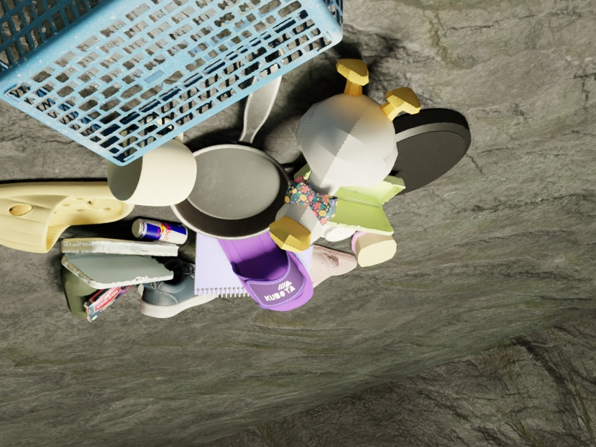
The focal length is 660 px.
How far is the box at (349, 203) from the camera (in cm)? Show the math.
Opposite edges: (295, 175), (404, 188)
Physical span parallel to the image plane ≈ 17.7 cm
Span in pixels = sqrt((404 - 295)^2 + (188 - 175)^2) = 110 px
Distance = focal length * physical span / span in pixels = 660 * 17.7 / 110 = 106.2 cm
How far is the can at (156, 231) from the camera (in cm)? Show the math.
Opposite edges: (131, 226), (187, 235)
Physical span parallel to the image plane ≈ 9.6 cm
Span in pixels = sqrt((187 - 131)^2 + (235 - 226)^2) = 57 px
Distance = focal length * physical span / span in pixels = 660 * 9.6 / 57 = 111.2 cm
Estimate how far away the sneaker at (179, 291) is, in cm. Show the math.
Opposite edges: (140, 310), (217, 296)
Physical span parallel to the image plane ≈ 14.9 cm
Span in pixels = sqrt((217 - 140)^2 + (310 - 296)^2) = 78 px
Distance = focal length * physical span / span in pixels = 660 * 14.9 / 78 = 126.1 cm
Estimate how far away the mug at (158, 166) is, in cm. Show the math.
Opposite edges: (112, 194), (195, 161)
Physical span parallel to the image plane ≈ 12.1 cm
Span in pixels = sqrt((195 - 112)^2 + (194 - 161)^2) = 89 px
Distance = focal length * physical span / span in pixels = 660 * 12.1 / 89 = 89.7 cm
